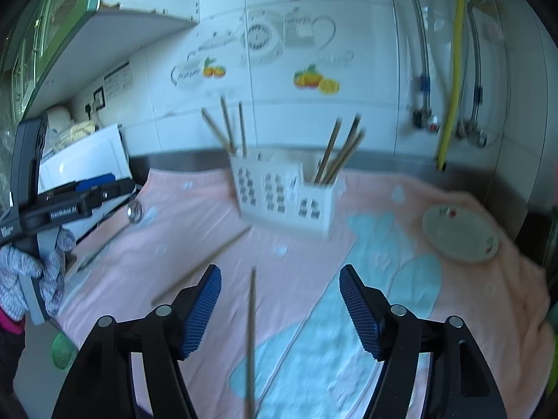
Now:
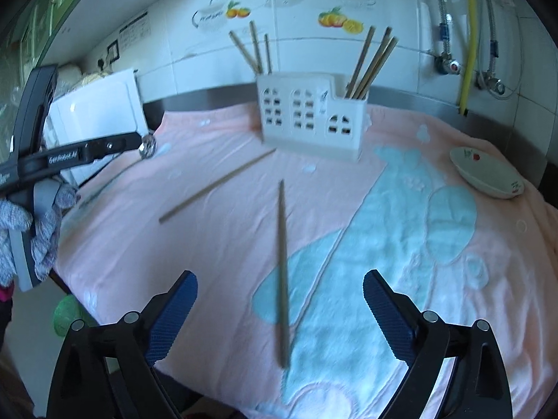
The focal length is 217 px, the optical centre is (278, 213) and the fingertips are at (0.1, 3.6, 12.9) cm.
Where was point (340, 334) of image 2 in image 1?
[292, 407]
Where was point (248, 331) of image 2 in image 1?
[226, 402]
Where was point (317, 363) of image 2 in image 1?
out of view
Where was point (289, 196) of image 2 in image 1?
[259, 287]
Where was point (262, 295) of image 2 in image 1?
[236, 377]
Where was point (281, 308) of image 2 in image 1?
[249, 387]
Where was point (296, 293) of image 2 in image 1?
[261, 377]
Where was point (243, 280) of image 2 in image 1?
[222, 364]
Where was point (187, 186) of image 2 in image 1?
[173, 268]
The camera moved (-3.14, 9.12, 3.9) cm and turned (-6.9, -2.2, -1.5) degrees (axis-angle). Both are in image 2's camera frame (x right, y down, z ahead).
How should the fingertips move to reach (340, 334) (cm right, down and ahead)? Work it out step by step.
Match in image 1: (292, 407)
Lens distortion: too large to triangulate
Depth ~ 14.1 cm
Right of the camera ~ 4.7 cm
Down from the camera ~ 9.2 cm
From the fingertips = (right, down, depth) - fingertips = (4.7, 9.2, 14.1) - (0.1, 3.6, 12.9) = (4.6, 5.6, 1.2) cm
Between the fingers? no
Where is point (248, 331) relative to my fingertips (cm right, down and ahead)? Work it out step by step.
Match in image 1: (226, 402)
Lens distortion: too large to triangulate
Depth ~ 14.9 cm
Right of the camera ~ -2.4 cm
Down from the camera ~ 9.1 cm
From the fingertips = (right, down, depth) - fingertips = (-2.4, 9.1, 14.9) - (0.1, 3.6, 12.9) = (-2.5, 5.5, 2.0) cm
Between the fingers? no
